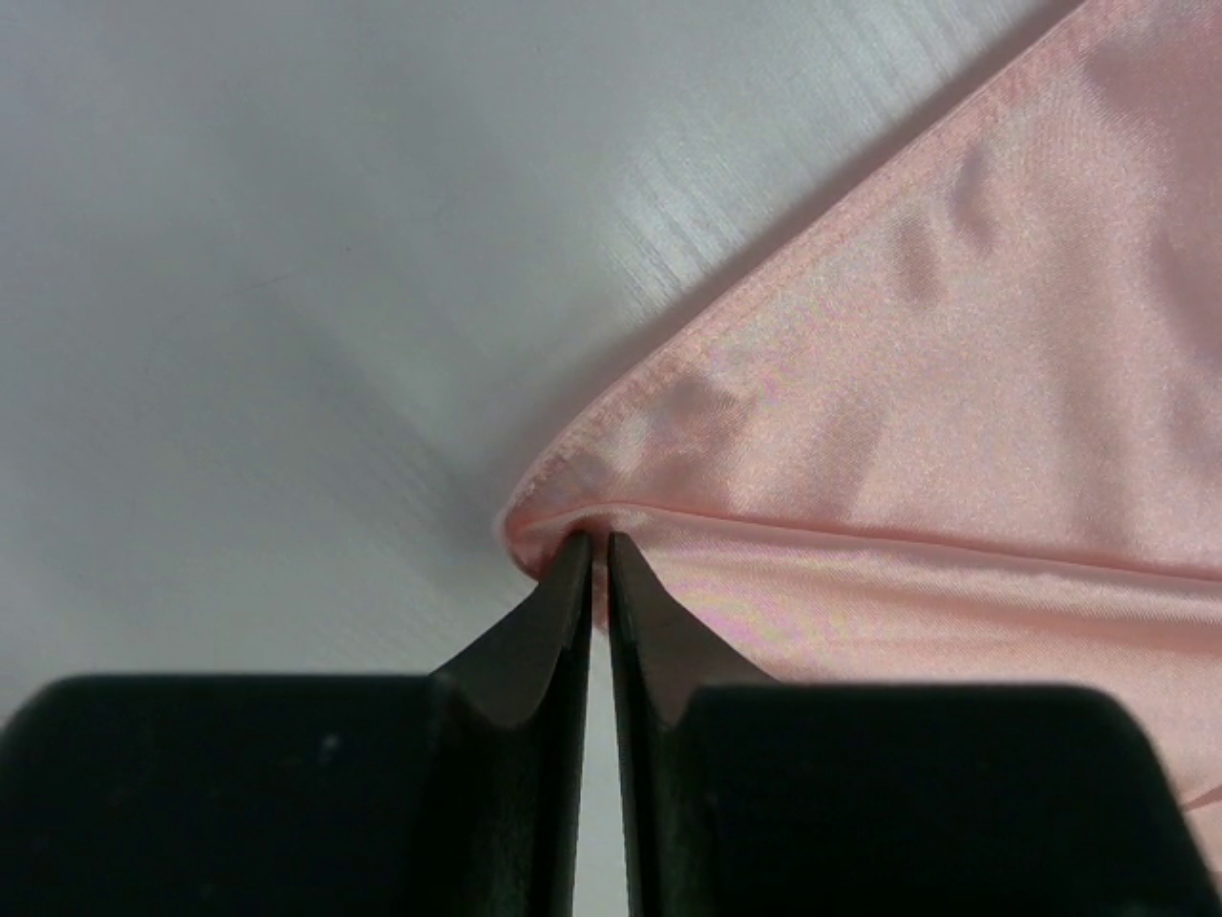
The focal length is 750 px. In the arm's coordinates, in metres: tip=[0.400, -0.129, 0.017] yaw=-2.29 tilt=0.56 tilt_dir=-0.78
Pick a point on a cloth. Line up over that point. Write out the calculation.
Cloth: at (923, 457)
Going straight down, the gripper lands at: (595, 547)
Gap right in the picture: about 0.066 m
Gap up in the picture: about 0.019 m
Picture right, in the arm's axes = (cos(yaw), sin(yaw)) = (cos(-2.29), sin(-2.29)) = (-0.659, -0.752)
Picture up, in the arm's axes = (-sin(yaw), cos(yaw)) = (0.752, -0.659)
Move = gap right * picture right + gap up * picture up = 0.066 * (-0.659, -0.752) + 0.019 * (0.752, -0.659) = (-0.029, -0.062) m
Goal = tip + move = (0.400, -0.129) + (-0.029, -0.062) = (0.371, -0.191) m
Distance to move = sqrt((-0.029)^2 + (-0.062)^2) = 0.068 m
Lined up before moving (within 0.02 m)? 0.068 >= 0.02, so no
